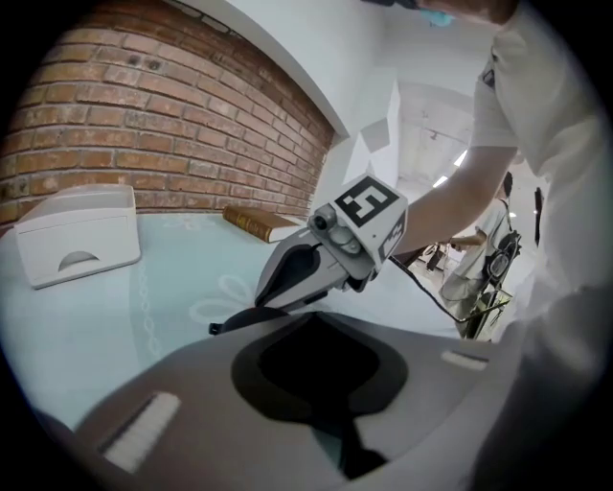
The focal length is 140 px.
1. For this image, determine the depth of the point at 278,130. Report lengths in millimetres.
Approximately 577 mm
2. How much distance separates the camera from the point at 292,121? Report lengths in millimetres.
Approximately 608 mm
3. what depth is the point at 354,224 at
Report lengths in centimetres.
Approximately 13.6 cm
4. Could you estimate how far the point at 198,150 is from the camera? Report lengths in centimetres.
Approximately 36.6 cm
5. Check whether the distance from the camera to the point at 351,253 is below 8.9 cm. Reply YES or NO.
NO
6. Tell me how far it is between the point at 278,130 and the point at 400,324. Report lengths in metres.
Approximately 0.834 m
